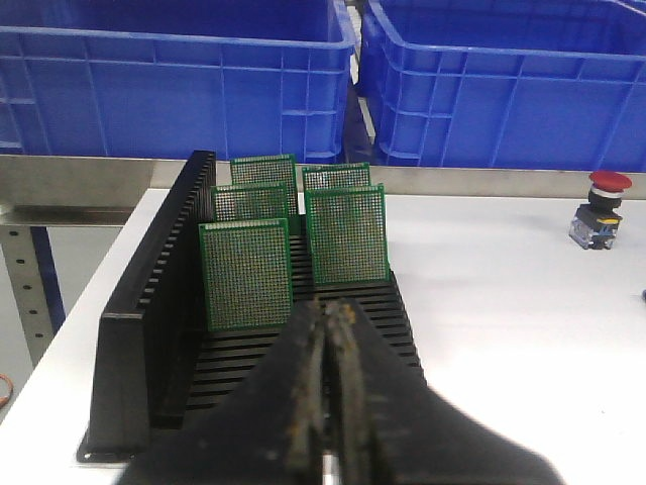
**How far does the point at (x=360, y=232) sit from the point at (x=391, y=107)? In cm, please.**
about 25.2 centimeters

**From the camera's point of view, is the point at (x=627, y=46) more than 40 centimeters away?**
yes

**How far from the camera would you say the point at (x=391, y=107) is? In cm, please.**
about 58.9 centimeters

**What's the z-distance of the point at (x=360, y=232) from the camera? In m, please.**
about 0.387 meters

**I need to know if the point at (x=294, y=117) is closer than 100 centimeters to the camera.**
yes

